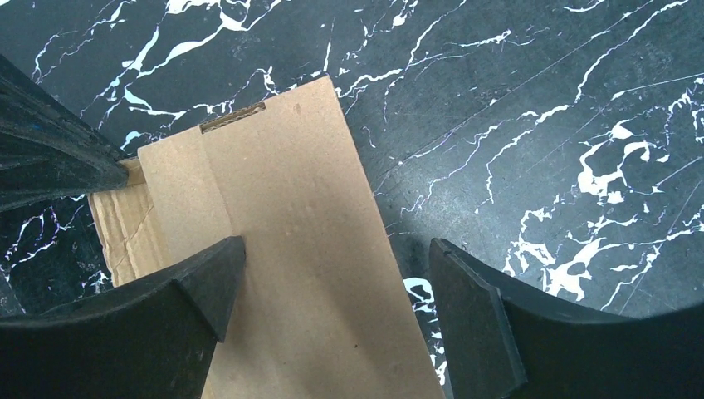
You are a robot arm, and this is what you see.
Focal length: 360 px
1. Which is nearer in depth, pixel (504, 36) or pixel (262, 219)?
Pixel (262, 219)
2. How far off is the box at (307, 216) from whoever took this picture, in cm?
About 14.8 cm
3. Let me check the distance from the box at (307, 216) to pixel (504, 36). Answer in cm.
About 14.6 cm
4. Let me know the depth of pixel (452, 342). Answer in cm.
About 11.6 cm
